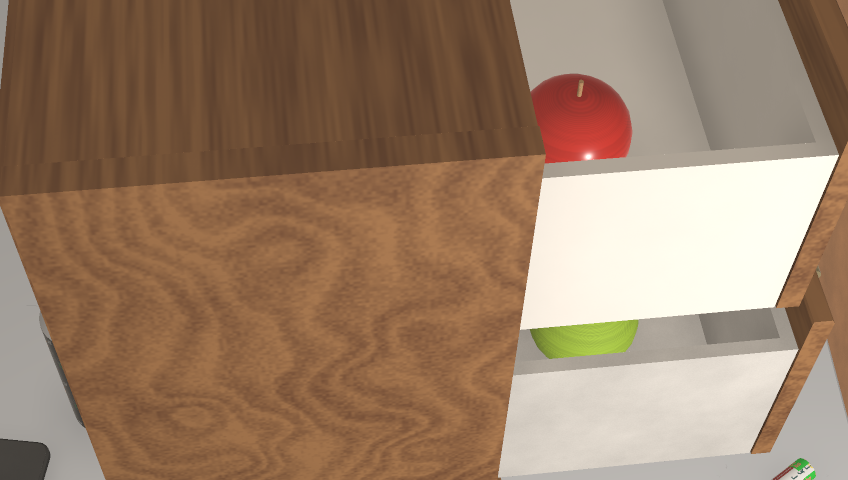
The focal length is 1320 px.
(1) Looking at this photo, what's the depth of the spot at pixel 594,290?
Solution: 25.3 inches
(2) Looking at this photo, what's the depth of the spot at pixel 757,26?
Solution: 25.3 inches
(3) Looking at this photo, what's the depth of the spot at pixel 244,174?
Solution: 19.9 inches
(4) Looking at this photo, what's the depth of the spot at pixel 24,479?
Solution: 38.4 inches
(5) Looking at this photo, what's the depth of the spot at pixel 21,454?
Solution: 38.9 inches
(6) Looking at this photo, what's the depth of the spot at pixel 767,419?
Solution: 30.4 inches
(7) Tell me how far into the scene the spot at pixel 640,133 sits, measured from the camera.
Solution: 29.0 inches
(8) Could you tell me how far apart the spot at pixel 640,133 and the spot at pixel 244,174 really are?
Solution: 11.9 inches
